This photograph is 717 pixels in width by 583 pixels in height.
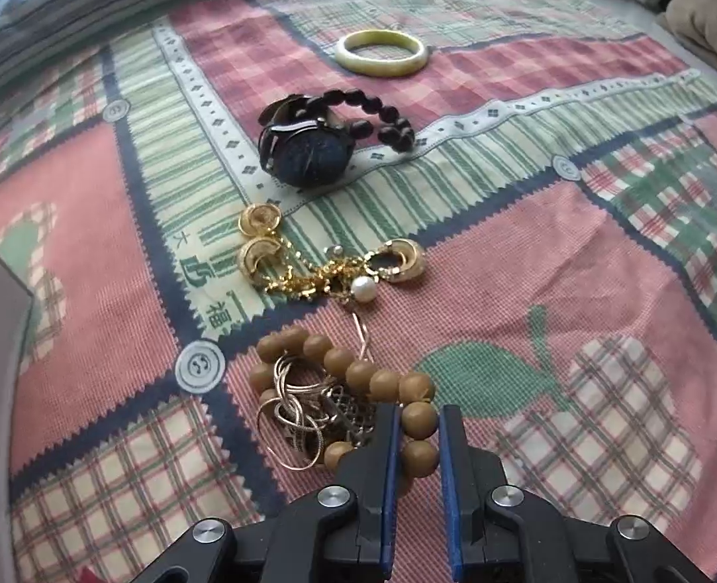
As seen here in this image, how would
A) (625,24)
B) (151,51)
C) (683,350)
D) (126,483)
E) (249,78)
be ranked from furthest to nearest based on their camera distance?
(625,24) → (151,51) → (249,78) → (683,350) → (126,483)

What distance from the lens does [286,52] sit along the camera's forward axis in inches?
12.21

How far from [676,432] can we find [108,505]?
26.3 centimetres

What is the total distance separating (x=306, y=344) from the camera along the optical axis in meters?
0.158

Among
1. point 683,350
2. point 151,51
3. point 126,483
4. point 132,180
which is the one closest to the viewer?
point 126,483

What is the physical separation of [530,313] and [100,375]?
0.677 ft

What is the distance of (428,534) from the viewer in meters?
0.131

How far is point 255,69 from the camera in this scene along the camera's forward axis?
29.5 cm

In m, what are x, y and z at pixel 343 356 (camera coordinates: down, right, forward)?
(0.024, -0.006, 0.149)

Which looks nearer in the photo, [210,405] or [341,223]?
[210,405]

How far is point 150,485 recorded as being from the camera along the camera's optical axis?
0.137 m

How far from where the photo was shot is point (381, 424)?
0.346 feet

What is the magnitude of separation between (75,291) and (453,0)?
1.609ft

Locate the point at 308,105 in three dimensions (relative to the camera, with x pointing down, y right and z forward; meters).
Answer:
(-0.116, -0.034, 0.236)

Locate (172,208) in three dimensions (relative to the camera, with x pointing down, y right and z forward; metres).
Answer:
(-0.048, -0.107, 0.214)

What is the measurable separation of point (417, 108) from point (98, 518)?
29.7 centimetres

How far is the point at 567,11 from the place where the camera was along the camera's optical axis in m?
0.446

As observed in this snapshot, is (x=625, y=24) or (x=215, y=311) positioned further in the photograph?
(x=625, y=24)

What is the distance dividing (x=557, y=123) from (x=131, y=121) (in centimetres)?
32.3

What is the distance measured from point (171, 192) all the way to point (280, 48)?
7.31 inches

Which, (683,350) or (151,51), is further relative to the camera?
(151,51)

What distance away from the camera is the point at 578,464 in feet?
0.471

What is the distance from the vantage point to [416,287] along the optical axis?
189mm
